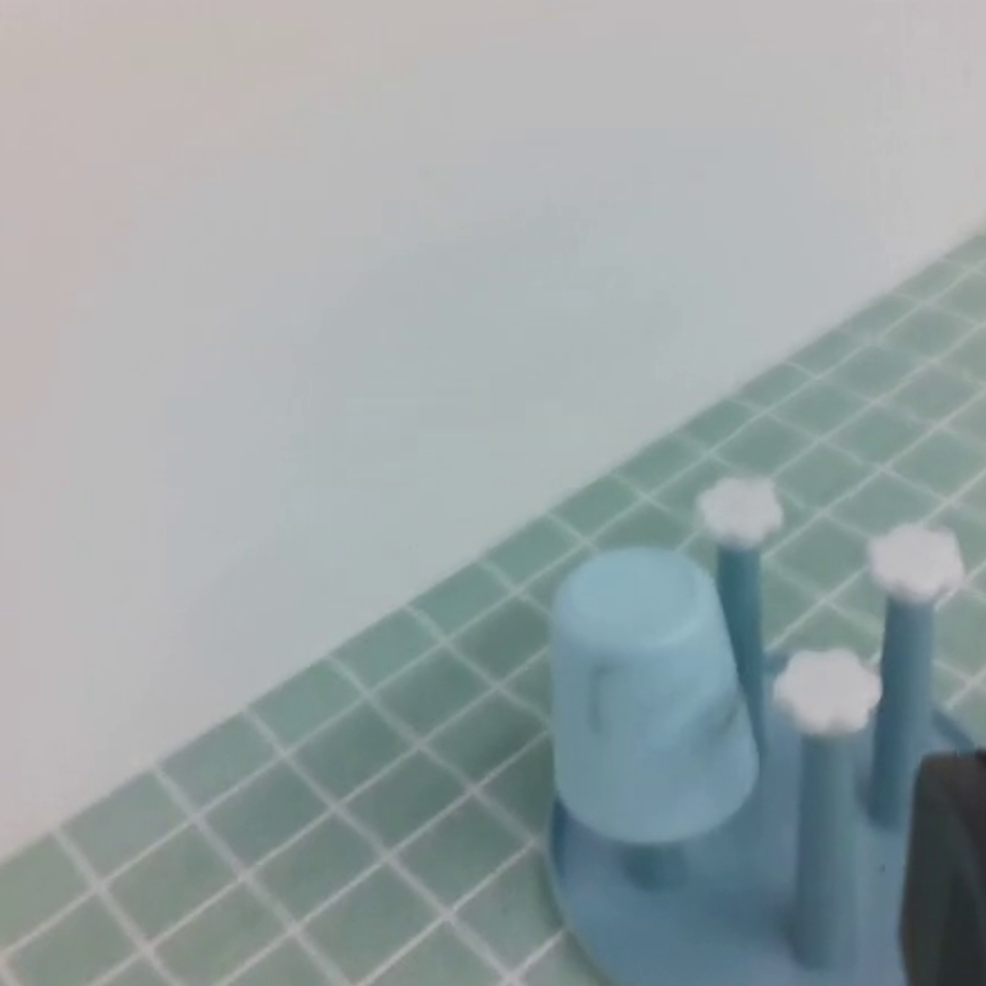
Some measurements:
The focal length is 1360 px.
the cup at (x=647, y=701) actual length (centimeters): 11
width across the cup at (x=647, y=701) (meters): 0.07
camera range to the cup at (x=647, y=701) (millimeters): 461
